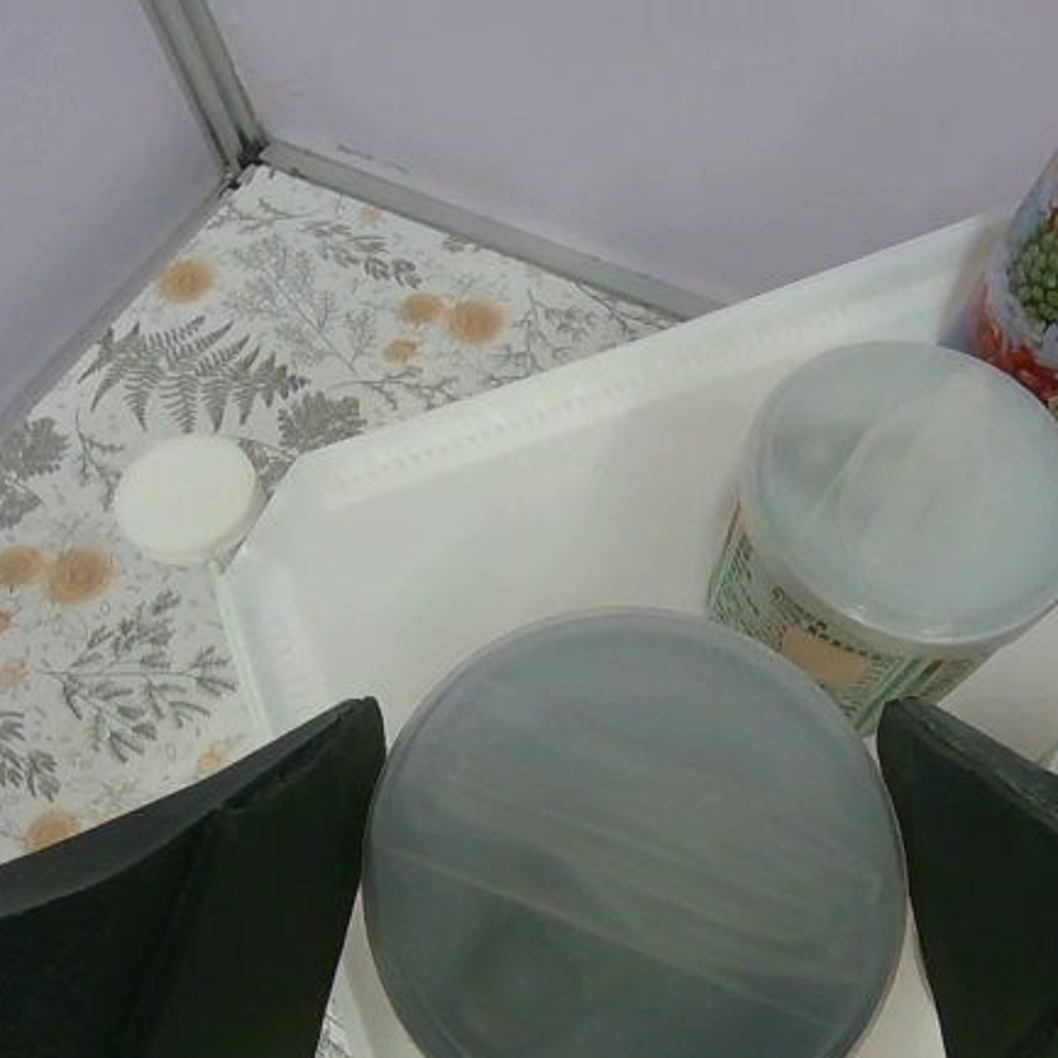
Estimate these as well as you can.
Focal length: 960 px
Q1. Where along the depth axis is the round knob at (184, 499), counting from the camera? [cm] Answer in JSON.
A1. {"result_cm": 23.9}

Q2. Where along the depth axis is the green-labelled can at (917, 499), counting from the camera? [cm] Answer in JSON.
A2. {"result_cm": 17.8}

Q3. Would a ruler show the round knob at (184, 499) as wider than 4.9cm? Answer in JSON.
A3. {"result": false}

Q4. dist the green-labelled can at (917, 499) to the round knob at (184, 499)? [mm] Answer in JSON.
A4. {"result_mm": 177}

